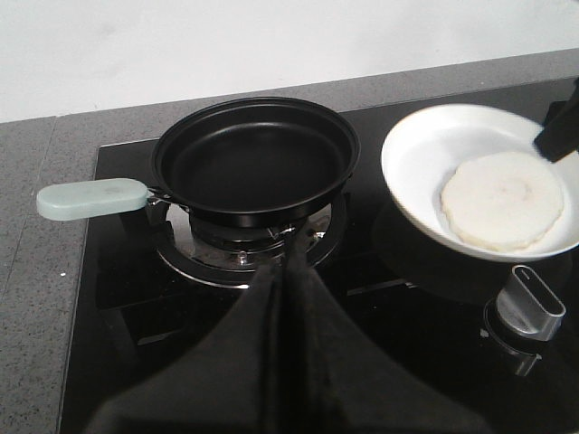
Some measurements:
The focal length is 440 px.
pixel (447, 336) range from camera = 31.5 cm
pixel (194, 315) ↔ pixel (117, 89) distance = 37.4 cm
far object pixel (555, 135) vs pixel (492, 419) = Pixel (555, 135)
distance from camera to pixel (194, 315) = 33.4 cm
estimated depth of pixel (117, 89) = 58.4 cm
